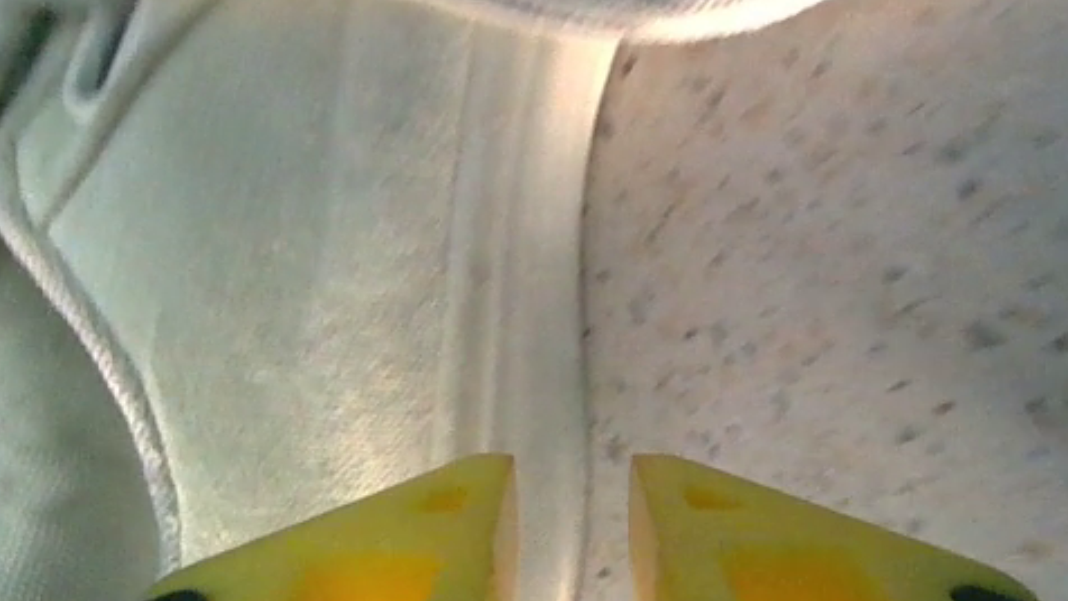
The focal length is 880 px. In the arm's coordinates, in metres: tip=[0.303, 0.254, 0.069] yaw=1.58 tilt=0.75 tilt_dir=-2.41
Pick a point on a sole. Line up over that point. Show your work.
Sole: at (537, 368)
Spot straight below the gripper: (759, 408)
Offset right in the image ≈ -0.032 m
Offset up in the image ≈ 0.006 m
Image right, in the arm's axes = (cos(yaw), sin(yaw)) = (cos(1.58), sin(1.58)) = (-0.009, 1.000)
Image up, in the arm's axes = (-sin(yaw), cos(yaw)) = (-1.000, -0.009)
Move = offset right × image right + offset up × image up = -0.032 × (-0.009, 1.000) + 0.006 × (-1.000, -0.009) = (-0.006, -0.032) m
Goal = tip + move = (0.303, 0.254) + (-0.006, -0.032) = (0.297, 0.222) m
Length of the move = √((-0.006)² + (-0.032)²) = 0.033 m
Lined up already (within 0.02 m)? 0.033 ≥ 0.02, so no
